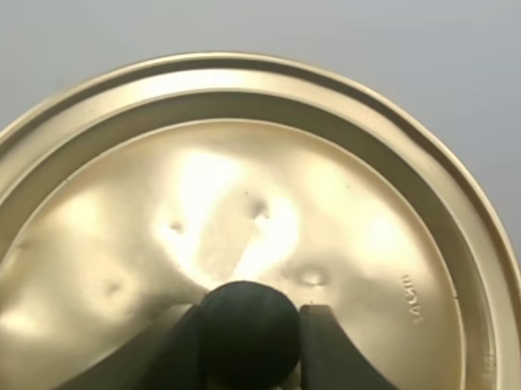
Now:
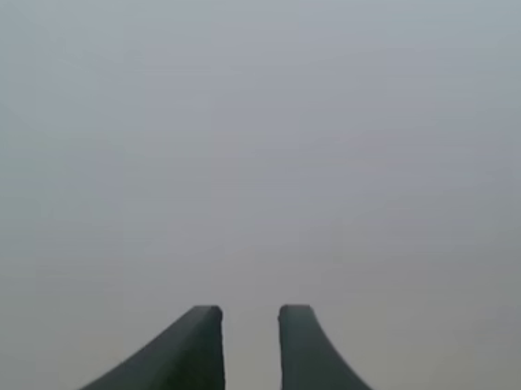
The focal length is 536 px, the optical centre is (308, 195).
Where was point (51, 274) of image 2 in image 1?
out of view
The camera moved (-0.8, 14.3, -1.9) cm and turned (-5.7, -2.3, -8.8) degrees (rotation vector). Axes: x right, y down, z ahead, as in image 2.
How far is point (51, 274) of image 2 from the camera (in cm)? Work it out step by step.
In image 1: out of view, so can't triangulate
Depth by eye ≈ 41.5 cm
